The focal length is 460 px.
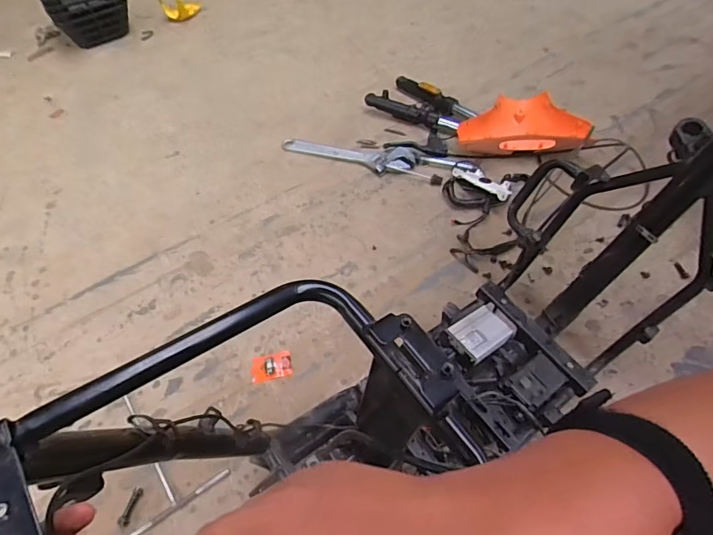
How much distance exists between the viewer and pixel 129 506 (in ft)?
2.341

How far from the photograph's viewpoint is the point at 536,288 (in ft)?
3.026

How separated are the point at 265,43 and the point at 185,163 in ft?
1.988

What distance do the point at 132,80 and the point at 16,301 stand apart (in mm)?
869

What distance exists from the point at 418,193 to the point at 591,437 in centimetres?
92.9

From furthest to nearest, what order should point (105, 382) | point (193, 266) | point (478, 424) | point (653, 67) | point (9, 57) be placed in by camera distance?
point (9, 57) > point (653, 67) > point (193, 266) > point (478, 424) > point (105, 382)

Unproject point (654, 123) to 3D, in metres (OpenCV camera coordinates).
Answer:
(0.745, -0.360, 1.187)

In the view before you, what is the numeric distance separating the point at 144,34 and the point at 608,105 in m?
1.606

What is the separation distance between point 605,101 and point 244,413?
117.3 centimetres

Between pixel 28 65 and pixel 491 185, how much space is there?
1.726 metres

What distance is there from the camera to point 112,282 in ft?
3.276

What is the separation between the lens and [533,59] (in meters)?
1.394

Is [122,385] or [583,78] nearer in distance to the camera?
[122,385]

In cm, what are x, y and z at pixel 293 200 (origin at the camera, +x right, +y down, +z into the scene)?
(-15.4, -16.3, 111.3)

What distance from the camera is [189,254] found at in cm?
103.0

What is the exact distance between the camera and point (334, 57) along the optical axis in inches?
57.77

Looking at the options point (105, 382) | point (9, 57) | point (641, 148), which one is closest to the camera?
point (105, 382)

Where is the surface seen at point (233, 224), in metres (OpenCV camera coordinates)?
(-0.292, -0.101, 1.078)

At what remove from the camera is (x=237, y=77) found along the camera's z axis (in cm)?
144.0

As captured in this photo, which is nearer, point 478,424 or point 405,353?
point 405,353

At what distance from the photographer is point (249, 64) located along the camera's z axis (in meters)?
1.490

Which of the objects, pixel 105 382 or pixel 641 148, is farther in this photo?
pixel 641 148

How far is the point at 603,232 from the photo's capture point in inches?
38.95
